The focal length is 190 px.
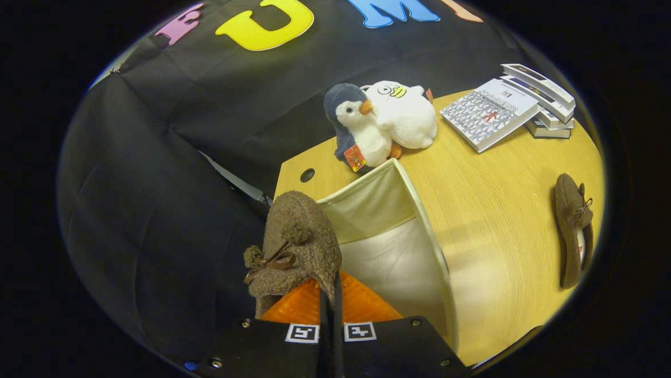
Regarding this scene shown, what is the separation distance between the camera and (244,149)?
63.4 centimetres

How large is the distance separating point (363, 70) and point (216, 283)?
987mm

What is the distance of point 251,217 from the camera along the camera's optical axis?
2.429ft

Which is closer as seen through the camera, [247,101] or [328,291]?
[328,291]

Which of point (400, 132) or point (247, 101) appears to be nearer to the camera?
point (400, 132)

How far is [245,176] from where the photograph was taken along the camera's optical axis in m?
0.739

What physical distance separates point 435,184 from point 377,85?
0.268 m

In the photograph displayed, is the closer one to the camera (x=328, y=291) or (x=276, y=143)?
(x=328, y=291)

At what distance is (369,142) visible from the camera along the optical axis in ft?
1.143

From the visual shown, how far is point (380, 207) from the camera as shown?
0.826ft

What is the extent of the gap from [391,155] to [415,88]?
0.215 meters

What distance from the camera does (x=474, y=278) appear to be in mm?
187

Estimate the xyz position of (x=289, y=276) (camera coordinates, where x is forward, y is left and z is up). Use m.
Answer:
(0.120, 0.034, -0.074)

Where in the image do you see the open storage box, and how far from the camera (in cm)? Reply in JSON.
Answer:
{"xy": [394, 245], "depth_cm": 27.4}

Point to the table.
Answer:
[492,216]

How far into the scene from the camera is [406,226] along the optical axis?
0.279 meters

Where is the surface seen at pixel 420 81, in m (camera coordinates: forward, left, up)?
(0.492, -0.301, 0.437)

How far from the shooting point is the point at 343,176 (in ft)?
1.542

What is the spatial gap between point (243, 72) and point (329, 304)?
2.159 ft
